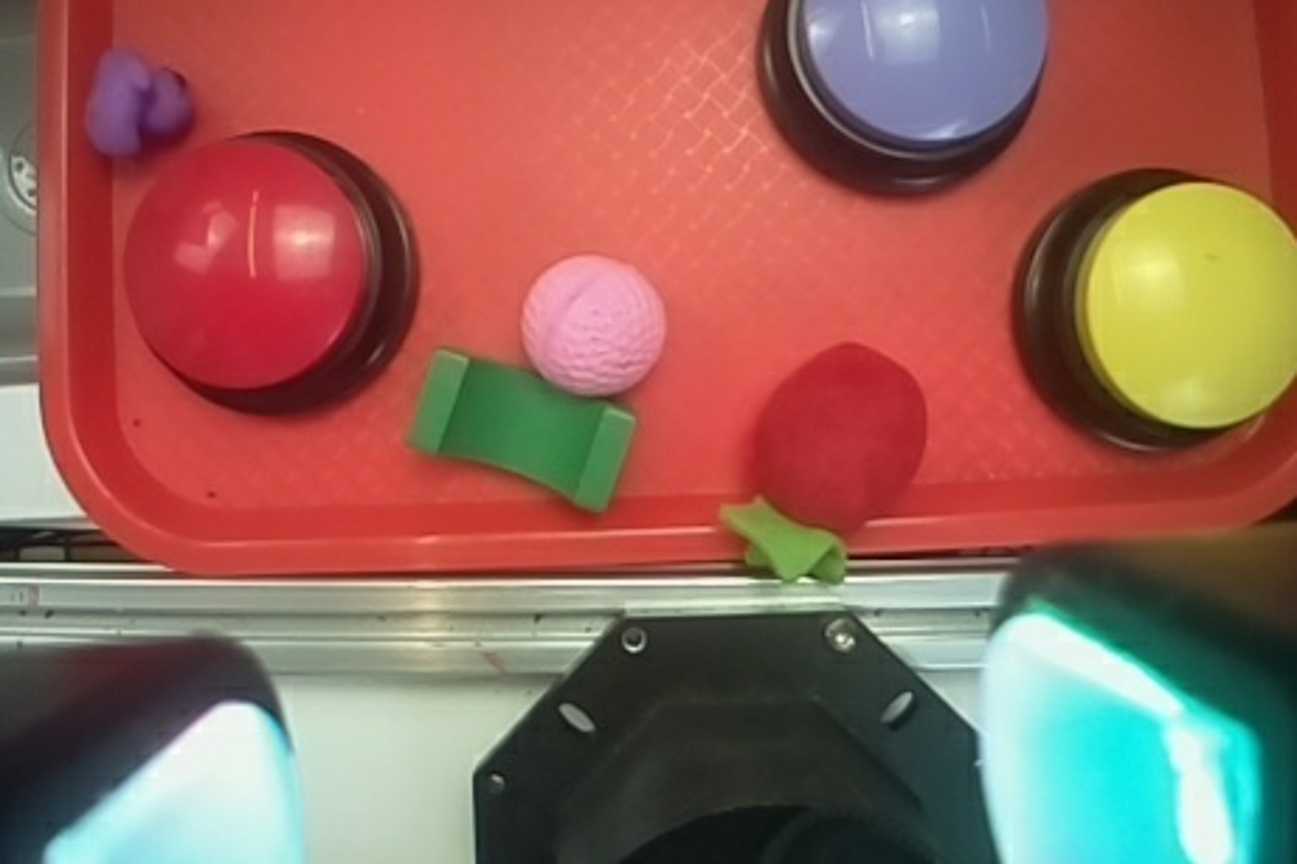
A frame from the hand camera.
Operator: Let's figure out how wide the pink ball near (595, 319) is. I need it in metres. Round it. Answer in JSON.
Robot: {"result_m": 0.04}
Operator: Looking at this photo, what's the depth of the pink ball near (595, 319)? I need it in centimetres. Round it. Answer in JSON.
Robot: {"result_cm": 26}
